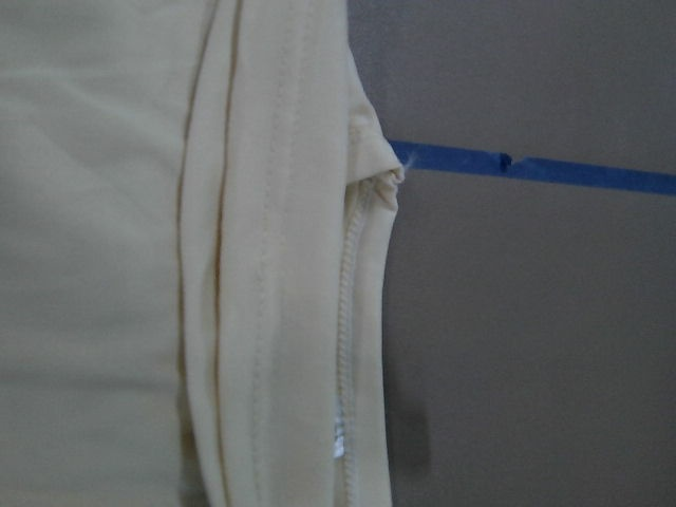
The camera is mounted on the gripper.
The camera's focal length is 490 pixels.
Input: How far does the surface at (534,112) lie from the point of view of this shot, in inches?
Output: ~8 inches
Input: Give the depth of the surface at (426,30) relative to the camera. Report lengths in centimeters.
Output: ~19 centimeters
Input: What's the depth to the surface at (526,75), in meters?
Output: ~0.21 meters
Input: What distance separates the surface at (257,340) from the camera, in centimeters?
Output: ~14 centimeters
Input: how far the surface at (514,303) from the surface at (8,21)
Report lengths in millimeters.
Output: ~191 millimeters
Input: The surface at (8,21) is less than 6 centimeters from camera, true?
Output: no
